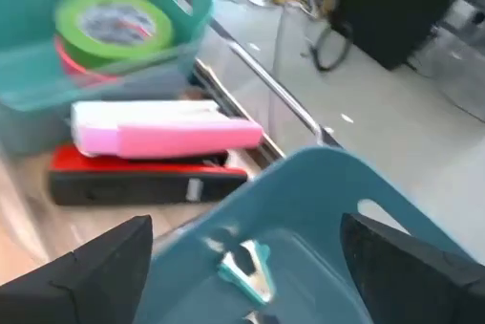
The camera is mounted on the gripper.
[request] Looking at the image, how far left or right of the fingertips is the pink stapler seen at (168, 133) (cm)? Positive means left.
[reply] +5.7
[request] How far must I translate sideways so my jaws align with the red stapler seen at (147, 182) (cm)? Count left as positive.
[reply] +7.8
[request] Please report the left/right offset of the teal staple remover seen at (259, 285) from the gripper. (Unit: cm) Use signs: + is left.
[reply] -2.4
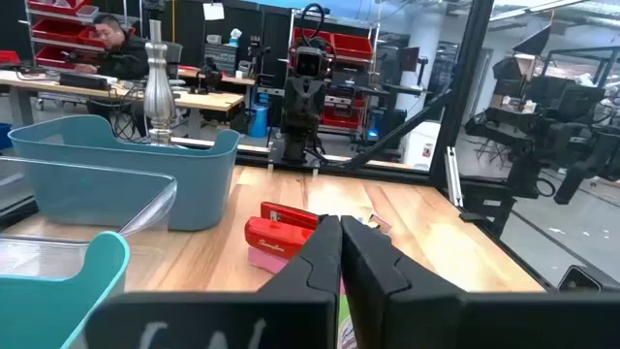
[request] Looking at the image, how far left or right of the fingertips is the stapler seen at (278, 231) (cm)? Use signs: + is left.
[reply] +5.0
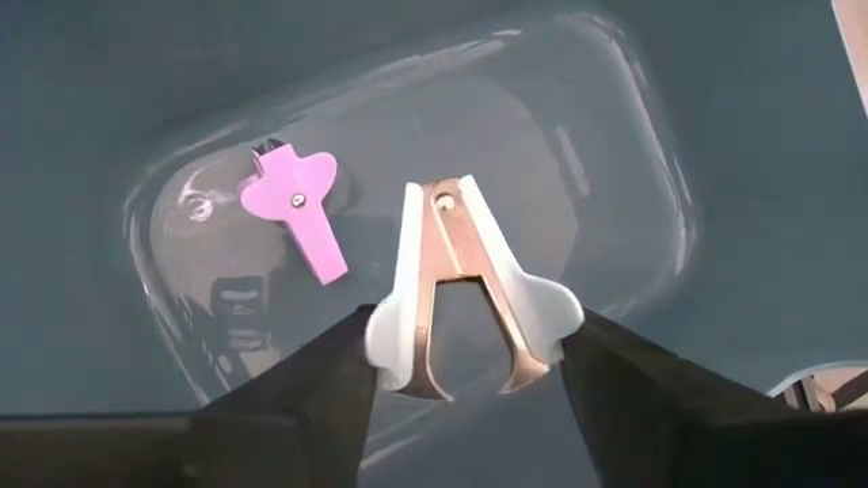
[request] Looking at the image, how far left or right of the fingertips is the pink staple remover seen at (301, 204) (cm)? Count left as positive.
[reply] +5.4
